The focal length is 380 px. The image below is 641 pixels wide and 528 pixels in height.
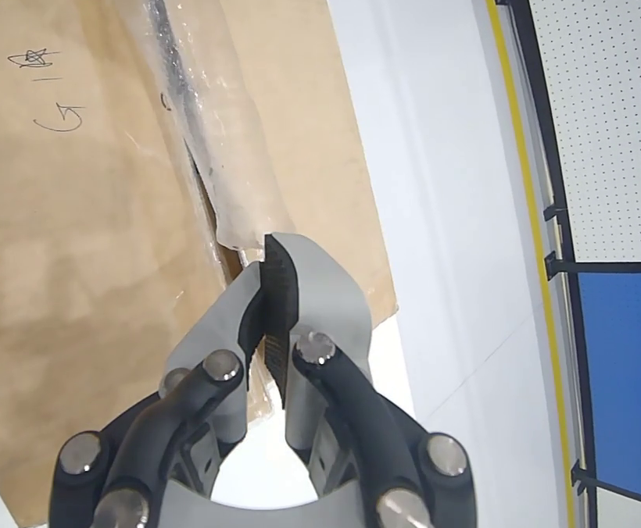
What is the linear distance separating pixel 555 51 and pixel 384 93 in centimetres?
111.0

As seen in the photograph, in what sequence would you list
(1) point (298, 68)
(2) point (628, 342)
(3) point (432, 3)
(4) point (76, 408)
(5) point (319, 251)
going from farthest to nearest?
(2) point (628, 342) → (3) point (432, 3) → (1) point (298, 68) → (4) point (76, 408) → (5) point (319, 251)

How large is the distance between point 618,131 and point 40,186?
92.47 inches

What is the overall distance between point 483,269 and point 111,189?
190.8 cm

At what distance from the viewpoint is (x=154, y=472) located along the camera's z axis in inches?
2.42

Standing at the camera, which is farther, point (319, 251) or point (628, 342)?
point (628, 342)

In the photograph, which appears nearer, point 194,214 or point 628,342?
point 194,214

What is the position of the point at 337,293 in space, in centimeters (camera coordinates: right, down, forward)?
(0.4, 0.9, 9.9)

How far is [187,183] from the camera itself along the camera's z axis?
169 mm

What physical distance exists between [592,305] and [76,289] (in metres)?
2.64

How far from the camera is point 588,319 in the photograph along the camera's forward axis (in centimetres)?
227.0

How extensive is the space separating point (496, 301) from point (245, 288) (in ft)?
6.66

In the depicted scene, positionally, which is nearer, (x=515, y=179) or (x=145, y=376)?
(x=145, y=376)

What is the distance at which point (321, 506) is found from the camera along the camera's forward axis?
62 millimetres

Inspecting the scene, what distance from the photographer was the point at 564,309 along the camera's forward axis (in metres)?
2.34

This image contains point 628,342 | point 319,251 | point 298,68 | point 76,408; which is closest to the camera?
point 319,251

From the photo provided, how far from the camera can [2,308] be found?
5.11 inches

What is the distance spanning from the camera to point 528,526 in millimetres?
2205

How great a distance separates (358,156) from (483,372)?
1885 millimetres

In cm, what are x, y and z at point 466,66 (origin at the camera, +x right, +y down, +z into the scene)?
(68.0, -90.9, 175.1)

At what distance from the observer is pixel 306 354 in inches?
3.28

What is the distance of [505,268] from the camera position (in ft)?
6.47

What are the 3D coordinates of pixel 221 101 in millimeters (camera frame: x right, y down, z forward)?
(-48, -77, 174)
